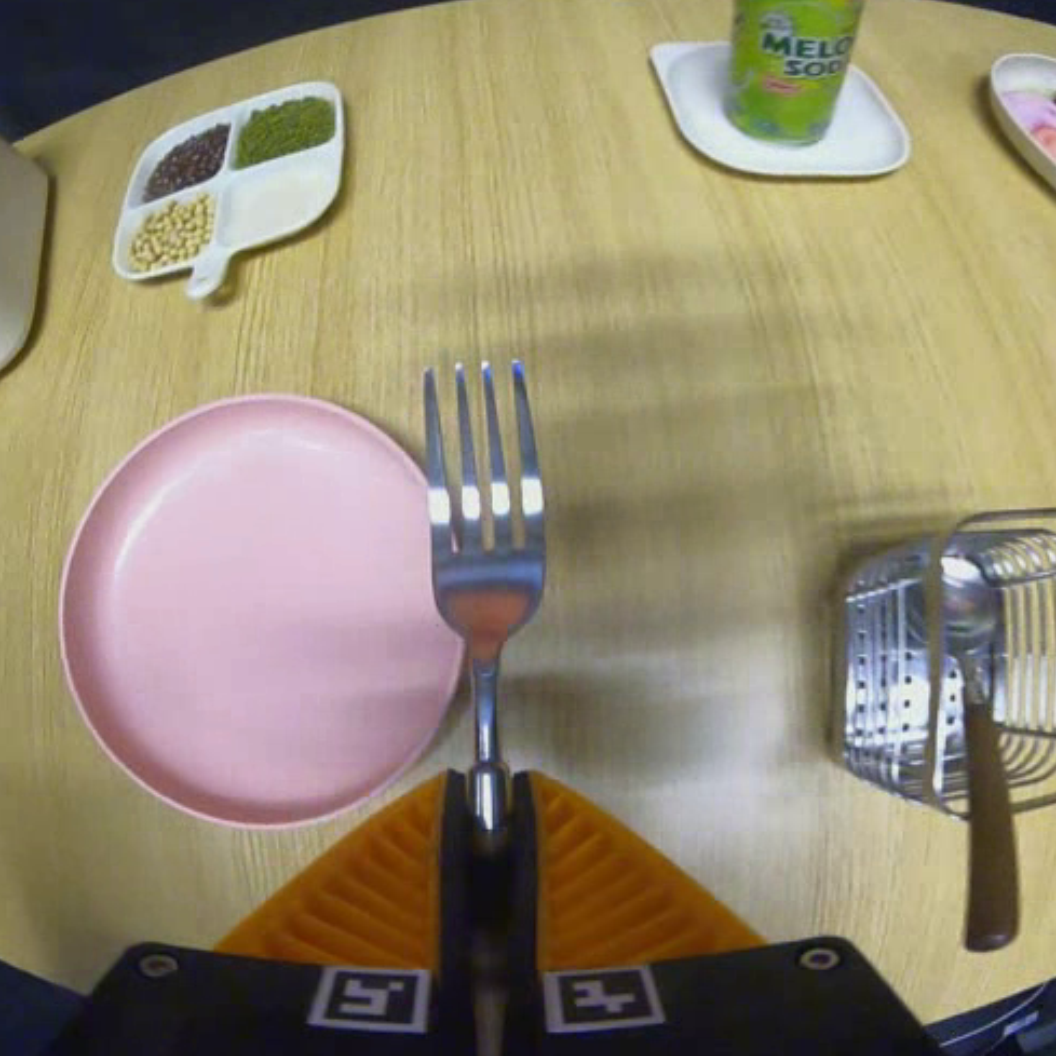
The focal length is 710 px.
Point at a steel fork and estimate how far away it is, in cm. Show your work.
Pixel: (506, 569)
Edges: (436, 603), (541, 595)
Apparent span = √((541 - 436)² + (603 - 595)²) = 105 px
Physical span ≈ 2.2 cm
Depth = focal length × physical span / apparent span = 710 × 2.2 / 105 = 14.9 cm
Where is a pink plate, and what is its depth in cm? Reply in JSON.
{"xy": [258, 644], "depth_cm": 29.5}
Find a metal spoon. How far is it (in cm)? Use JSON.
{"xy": [966, 590], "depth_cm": 23.0}
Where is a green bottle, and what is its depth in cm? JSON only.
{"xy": [776, 50], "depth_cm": 25.3}
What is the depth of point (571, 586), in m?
0.282
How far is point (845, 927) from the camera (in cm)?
21.4
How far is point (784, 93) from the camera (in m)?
0.282
